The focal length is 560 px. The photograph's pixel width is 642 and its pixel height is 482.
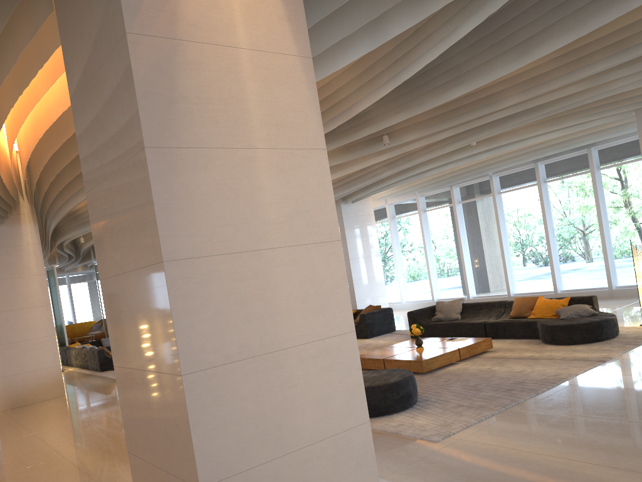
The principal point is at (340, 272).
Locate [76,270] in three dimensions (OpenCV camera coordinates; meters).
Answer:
(-12.91, -0.11, 27.25)

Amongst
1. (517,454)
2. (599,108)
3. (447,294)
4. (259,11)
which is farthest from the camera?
(447,294)

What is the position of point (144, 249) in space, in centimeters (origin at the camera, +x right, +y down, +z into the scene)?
(-113, -14, 320)

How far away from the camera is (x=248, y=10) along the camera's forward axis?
11.5 feet

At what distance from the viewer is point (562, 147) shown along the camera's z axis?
497 inches

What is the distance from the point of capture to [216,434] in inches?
122

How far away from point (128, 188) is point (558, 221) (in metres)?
12.6

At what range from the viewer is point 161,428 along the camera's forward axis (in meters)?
3.38

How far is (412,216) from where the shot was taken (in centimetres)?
1773

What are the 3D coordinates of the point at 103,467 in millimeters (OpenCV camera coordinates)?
(-2496, 2053, 5868)

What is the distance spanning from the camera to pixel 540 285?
47.7ft

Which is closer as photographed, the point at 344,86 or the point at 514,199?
the point at 344,86

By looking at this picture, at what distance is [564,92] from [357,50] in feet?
12.7

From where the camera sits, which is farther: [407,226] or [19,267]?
[407,226]

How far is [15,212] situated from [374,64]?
338 inches

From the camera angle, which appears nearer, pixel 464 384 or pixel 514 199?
pixel 464 384

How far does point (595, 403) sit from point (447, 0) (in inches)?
153

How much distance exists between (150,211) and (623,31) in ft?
18.2

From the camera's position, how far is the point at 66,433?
7.78 meters

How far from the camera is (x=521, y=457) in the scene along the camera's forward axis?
14.3 feet

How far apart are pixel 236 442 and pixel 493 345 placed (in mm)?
6827

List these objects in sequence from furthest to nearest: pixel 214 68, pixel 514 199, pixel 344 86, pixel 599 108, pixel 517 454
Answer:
pixel 514 199 → pixel 599 108 → pixel 344 86 → pixel 517 454 → pixel 214 68

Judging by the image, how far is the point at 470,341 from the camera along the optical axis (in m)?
8.74
